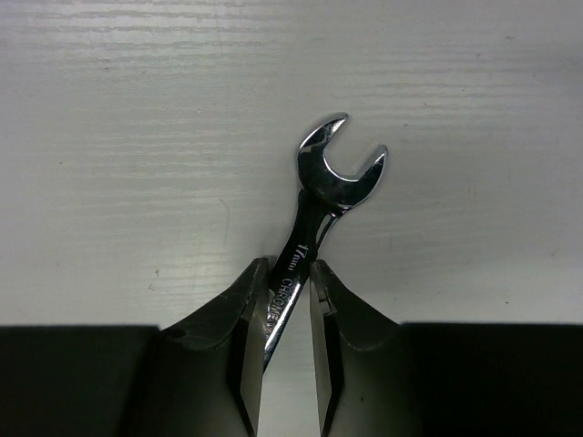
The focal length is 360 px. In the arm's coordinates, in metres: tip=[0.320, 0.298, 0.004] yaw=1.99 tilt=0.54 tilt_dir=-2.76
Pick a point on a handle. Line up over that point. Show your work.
Handle: pixel (316, 218)
Spot straight below the gripper: (288, 267)
Error right in the image ≈ 0.011 m
Error up in the image ≈ 0.022 m
Image right, in the arm's axes = (cos(yaw), sin(yaw)) = (cos(1.99), sin(1.99)) = (-0.407, 0.913)
Image up, in the arm's axes = (-sin(yaw), cos(yaw)) = (-0.913, -0.407)
Move = error right * image right + error up * image up = 0.011 * (-0.407, 0.913) + 0.022 * (-0.913, -0.407) = (-0.025, 0.001) m
Target = tip + move = (0.320, 0.298) + (-0.025, 0.001) = (0.295, 0.299) m
Distance to move = sqrt((-0.025)^2 + 0.001^2) = 0.025 m
Lined up to begin with (within 0.02 m)? 0.025 >= 0.02, so no
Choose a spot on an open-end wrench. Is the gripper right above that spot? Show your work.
Open-end wrench: pixel (329, 195)
Spot straight below the gripper: (288, 267)
Error right in the image ≈ 0.016 m
Error up in the image ≈ 0.031 m
Image right, in the arm's axes = (cos(yaw), sin(yaw)) = (cos(1.99), sin(1.99)) = (-0.407, 0.913)
Image up, in the arm's axes = (-sin(yaw), cos(yaw)) = (-0.913, -0.407)
Move = error right * image right + error up * image up = 0.016 * (-0.407, 0.913) + 0.031 * (-0.913, -0.407) = (-0.035, 0.002) m
Target = tip + move = (0.320, 0.298) + (-0.035, 0.002) = (0.285, 0.300) m
Distance to move = sqrt((-0.035)^2 + 0.002^2) = 0.035 m
Lined up (within 0.02 m)? 0.035 >= 0.02, so no
